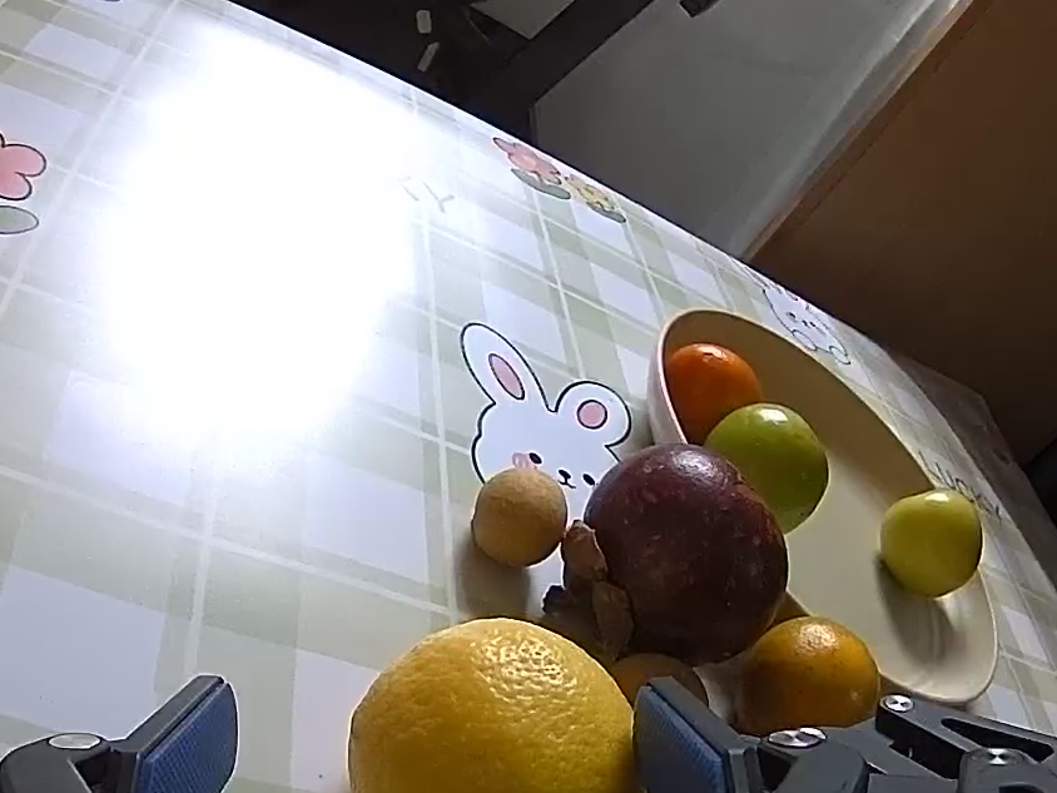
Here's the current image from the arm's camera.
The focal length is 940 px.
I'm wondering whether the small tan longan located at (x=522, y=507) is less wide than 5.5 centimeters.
Yes.
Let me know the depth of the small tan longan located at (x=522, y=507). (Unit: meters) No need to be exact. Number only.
0.24
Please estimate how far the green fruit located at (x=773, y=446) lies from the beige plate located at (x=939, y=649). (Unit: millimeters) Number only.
134
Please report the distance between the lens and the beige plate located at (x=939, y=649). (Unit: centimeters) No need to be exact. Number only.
34
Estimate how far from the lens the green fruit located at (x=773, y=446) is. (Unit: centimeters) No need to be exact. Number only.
29
